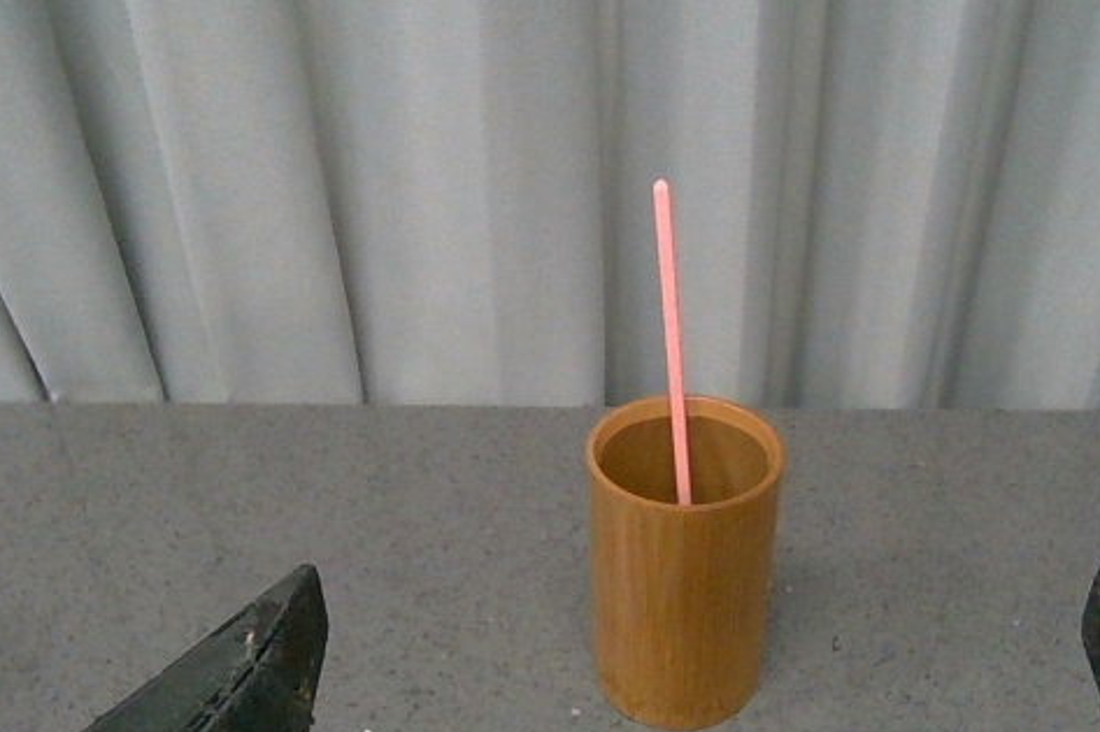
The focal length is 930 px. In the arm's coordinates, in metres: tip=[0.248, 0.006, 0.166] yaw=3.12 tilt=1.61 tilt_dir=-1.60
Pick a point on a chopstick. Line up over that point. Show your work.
Chopstick: at (670, 340)
Going straight down, the gripper lands: below the image
Gap right in the image ≈ 0.016 m
Gap up in the image ≈ 0.293 m
Image right, in the arm's axes = (cos(yaw), sin(yaw)) = (cos(3.12), sin(3.12)) = (-1.000, 0.022)
Image up, in the arm's axes = (-sin(yaw), cos(yaw)) = (-0.022, -1.000)
Move = gap right × image right + gap up × image up = 0.016 × (-1.000, 0.022) + 0.293 × (-0.022, -1.000) = (-0.022, -0.293) m
Target = tip + move = (0.248, 0.006) + (-0.022, -0.293) = (0.226, -0.287) m
Length of the move = √((-0.022)² + (-0.293)²) = 0.294 m
Already lined up (within 0.02 m)? 0.294 ≥ 0.02, so no
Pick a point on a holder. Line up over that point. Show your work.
Holder: at (684, 563)
Going straight down, the gripper lands: below the image
Gap right in the image ≈ 0.015 m
Gap up in the image ≈ 0.209 m
Image right, in the arm's axes = (cos(yaw), sin(yaw)) = (cos(3.12), sin(3.12)) = (-1.000, 0.022)
Image up, in the arm's axes = (-sin(yaw), cos(yaw)) = (-0.022, -1.000)
Move = gap right × image right + gap up × image up = 0.015 × (-1.000, 0.022) + 0.209 × (-0.022, -1.000) = (-0.020, -0.209) m
Target = tip + move = (0.248, 0.006) + (-0.020, -0.209) = (0.228, -0.203) m
Length of the move = √((-0.020)² + (-0.209)²) = 0.210 m
Already lined up (within 0.02 m)? 0.210 ≥ 0.02, so no
